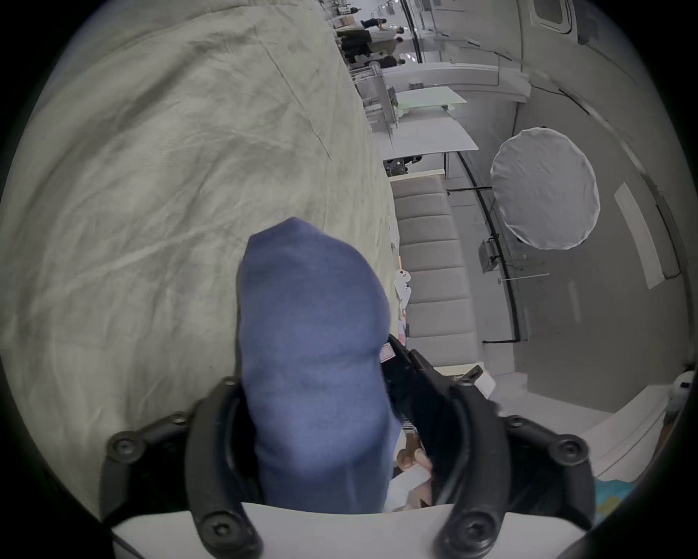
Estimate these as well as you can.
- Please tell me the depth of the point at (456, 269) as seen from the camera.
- Roughly 95.7 cm.
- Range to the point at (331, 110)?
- Roughly 25.5 cm.
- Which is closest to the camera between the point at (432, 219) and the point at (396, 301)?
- The point at (396, 301).
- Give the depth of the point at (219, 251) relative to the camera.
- Roughly 8.1 cm.
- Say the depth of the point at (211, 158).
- Roughly 7.3 cm.
